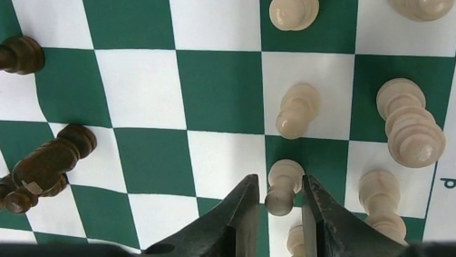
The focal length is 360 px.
[request] Does the dark pawn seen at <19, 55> appear somewhere other than left of the photo's centre?
[reply] No
[request] Suppose you stand behind the camera facing the same way. Which shoulder, left or right, is the board seen at <146, 10> farther from?
[reply] Right
[request] If a conveyor moved the dark pawn sideways until it reached the gripper, would it carry the dark pawn right or left in the camera image?
[reply] Right
[request] If you ran np.flipud on the photo, which side would the board seen at <146, 10> appear on, right or left?
[reply] Left
